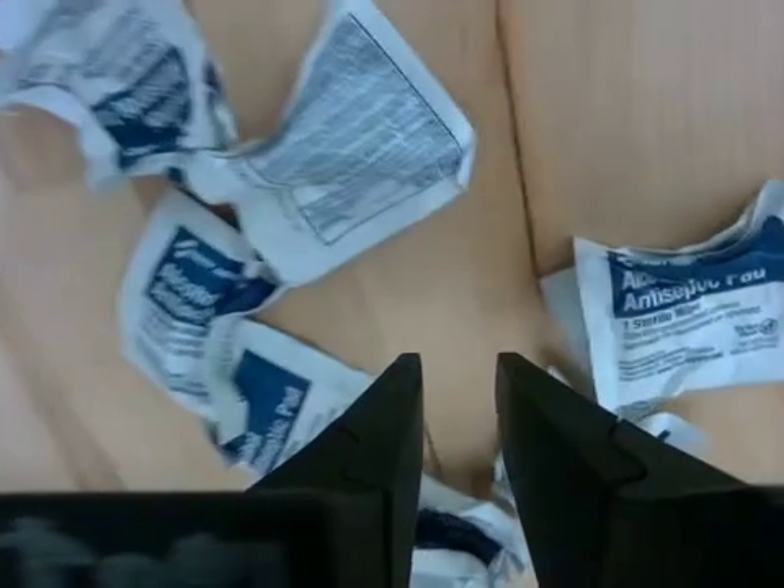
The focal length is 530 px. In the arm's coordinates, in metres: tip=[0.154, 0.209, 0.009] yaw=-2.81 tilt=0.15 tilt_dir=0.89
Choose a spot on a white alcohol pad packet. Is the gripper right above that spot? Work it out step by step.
White alcohol pad packet: at (105, 62)
Where the gripper would land: (476, 336)
Offset right in the image ≈ -0.072 m
Offset up in the image ≈ 0.060 m
Image right, in the arm's axes = (cos(yaw), sin(yaw)) = (cos(-2.81), sin(-2.81)) = (-0.946, -0.326)
Image up, in the arm's axes = (-sin(yaw), cos(yaw)) = (0.326, -0.946)
Move = offset right × image right + offset up × image up = -0.072 × (-0.946, -0.326) + 0.060 × (0.326, -0.946) = (0.088, -0.033) m
New position = tip + move = (0.154, 0.209) + (0.088, -0.033) = (0.242, 0.176) m
Length of the move = √(0.088² + (-0.033)²) = 0.094 m
Lined up (within 0.02 m)? 0.094 ≥ 0.02, so no
